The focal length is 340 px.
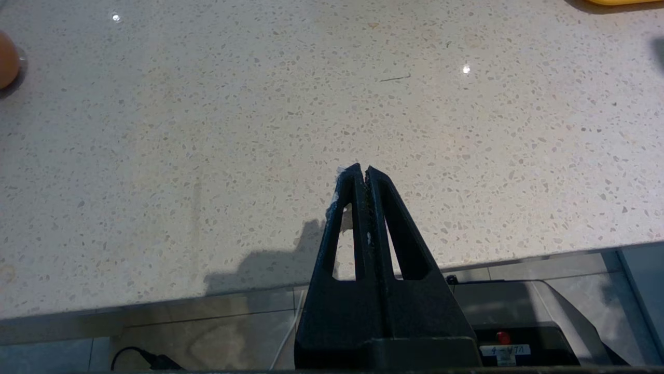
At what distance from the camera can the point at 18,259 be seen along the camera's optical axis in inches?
9.15

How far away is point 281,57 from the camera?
11.23 inches

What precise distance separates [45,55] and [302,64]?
0.231 meters

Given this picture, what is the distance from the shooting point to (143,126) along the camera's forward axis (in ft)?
0.873

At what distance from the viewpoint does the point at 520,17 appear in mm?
293

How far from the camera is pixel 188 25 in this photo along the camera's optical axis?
0.988 ft

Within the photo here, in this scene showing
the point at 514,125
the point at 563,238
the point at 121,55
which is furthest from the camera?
the point at 121,55

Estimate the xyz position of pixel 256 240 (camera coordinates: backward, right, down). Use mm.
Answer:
(-230, -53, 34)

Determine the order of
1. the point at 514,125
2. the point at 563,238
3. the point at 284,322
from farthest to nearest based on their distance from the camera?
the point at 284,322 → the point at 514,125 → the point at 563,238

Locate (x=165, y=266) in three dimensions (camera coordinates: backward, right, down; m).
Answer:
(-0.227, -0.114, 0.052)

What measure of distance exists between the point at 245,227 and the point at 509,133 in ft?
0.679

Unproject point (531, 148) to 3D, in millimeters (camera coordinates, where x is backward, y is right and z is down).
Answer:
(-248, 148, -31)

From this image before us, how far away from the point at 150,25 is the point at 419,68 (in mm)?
244

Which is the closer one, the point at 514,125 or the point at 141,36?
the point at 514,125

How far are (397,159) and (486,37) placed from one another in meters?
0.143

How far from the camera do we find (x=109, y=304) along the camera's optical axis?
0.220m

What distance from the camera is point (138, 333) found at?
1.019 metres

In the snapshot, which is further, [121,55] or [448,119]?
[121,55]

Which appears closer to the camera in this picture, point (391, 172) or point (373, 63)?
point (391, 172)

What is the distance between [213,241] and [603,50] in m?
0.347

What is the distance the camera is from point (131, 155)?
0.257 meters

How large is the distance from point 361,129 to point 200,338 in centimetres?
99.9

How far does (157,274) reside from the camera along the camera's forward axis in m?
0.225
